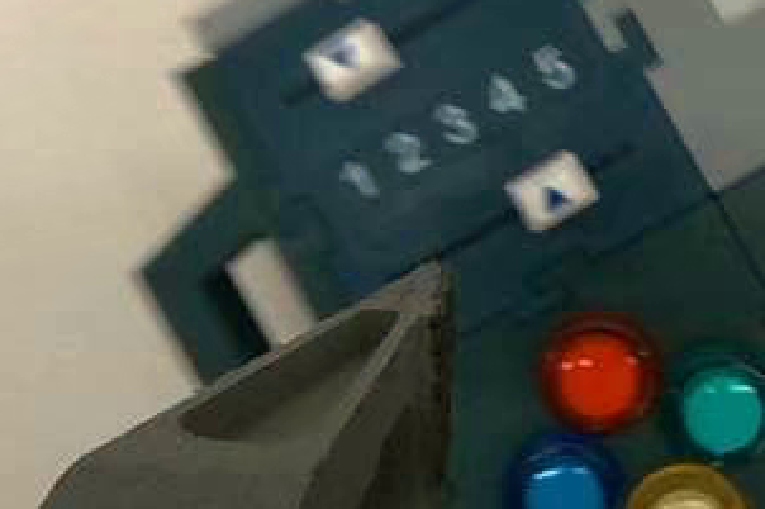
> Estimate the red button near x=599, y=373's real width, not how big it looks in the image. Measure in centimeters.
3.0cm.
